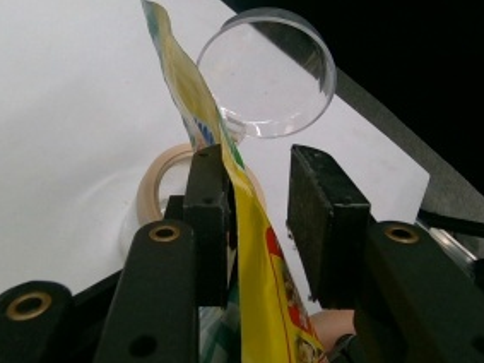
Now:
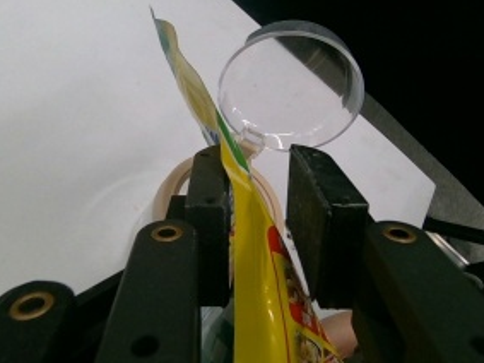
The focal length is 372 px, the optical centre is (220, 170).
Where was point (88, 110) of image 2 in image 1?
[77, 109]
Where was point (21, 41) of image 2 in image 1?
[11, 45]
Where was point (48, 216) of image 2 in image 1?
[39, 212]
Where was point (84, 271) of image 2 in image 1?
[75, 264]
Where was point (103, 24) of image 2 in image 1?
[92, 26]
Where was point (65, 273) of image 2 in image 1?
[56, 266]
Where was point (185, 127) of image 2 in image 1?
[175, 123]
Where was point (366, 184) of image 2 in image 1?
[359, 175]
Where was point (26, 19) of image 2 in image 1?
[16, 23]
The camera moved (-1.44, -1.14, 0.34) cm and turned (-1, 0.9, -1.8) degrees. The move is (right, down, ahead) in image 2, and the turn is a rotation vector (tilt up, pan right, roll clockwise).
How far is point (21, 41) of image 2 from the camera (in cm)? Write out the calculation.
In image 1: (11, 45)
Lens distortion: small
Corrected for the turn = (11, 45) rotated by (1, -0.9, 1.8) degrees = (6, 30)
Parallax in x = 6 - 21 = -15 px
Pixels from centre = 6 - 220 = -214 px
Depth = (focal length * move right - pixels from centre * move ahead) / parallax = (372 * (-1.44) - (-214) * 0.34) / (-15) = (-535.68 - (-72.76)) / (-15) = -462.92 / (-15) = 30.9 cm
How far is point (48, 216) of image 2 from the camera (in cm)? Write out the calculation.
In image 1: (39, 212)
Lens distortion: small
Corrected for the turn = (39, 212) rotated by (1, -0.9, 1.8) degrees = (31, 200)
Parallax in x = 31 - 48 = -17 px
Pixels from centre = 31 - 220 = -189 px
Depth = (focal length * move right - pixels from centre * move ahead) / parallax = (372 * (-1.44) - (-189) * 0.34) / (-17) = (-535.68 - (-64.26)) / (-17) = -471.42 / (-17) = 27.7 cm
